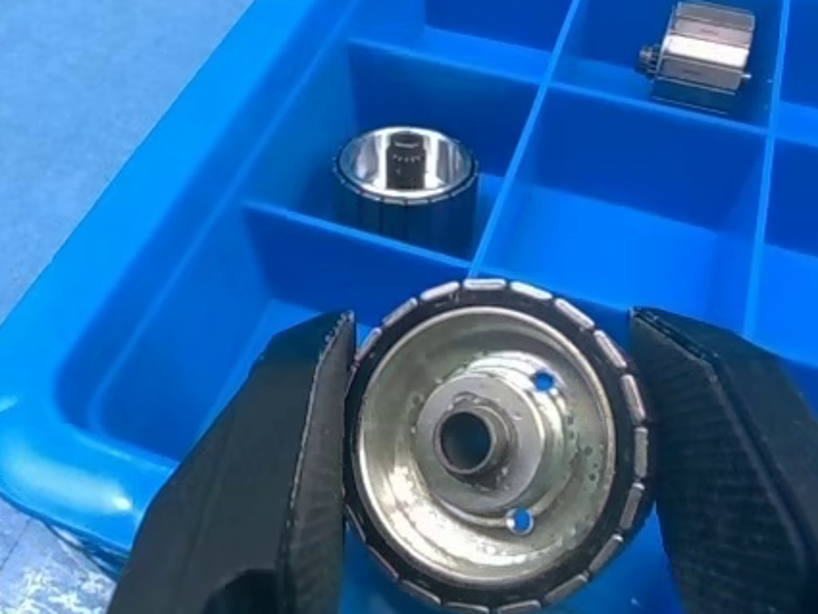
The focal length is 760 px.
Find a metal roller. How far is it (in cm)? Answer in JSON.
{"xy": [495, 472], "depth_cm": 9.1}
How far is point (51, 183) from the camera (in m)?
0.208
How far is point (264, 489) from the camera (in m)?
0.067
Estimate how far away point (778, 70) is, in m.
0.178
